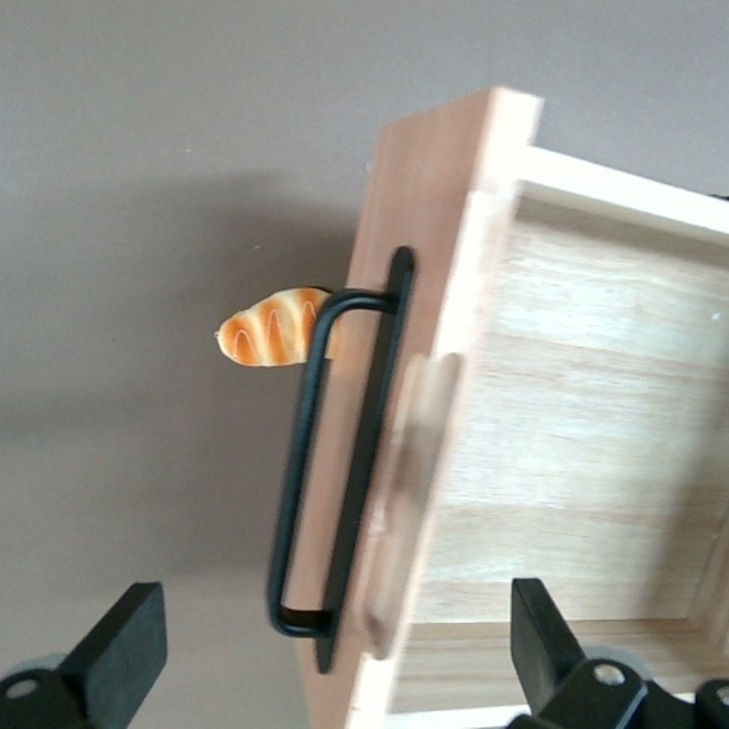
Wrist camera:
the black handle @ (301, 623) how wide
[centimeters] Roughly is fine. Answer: 4 centimeters
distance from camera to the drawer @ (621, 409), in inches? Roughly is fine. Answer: 14 inches
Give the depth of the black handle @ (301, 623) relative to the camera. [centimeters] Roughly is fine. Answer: 27 centimeters
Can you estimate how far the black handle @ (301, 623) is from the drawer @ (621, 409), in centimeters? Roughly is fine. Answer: 23 centimeters
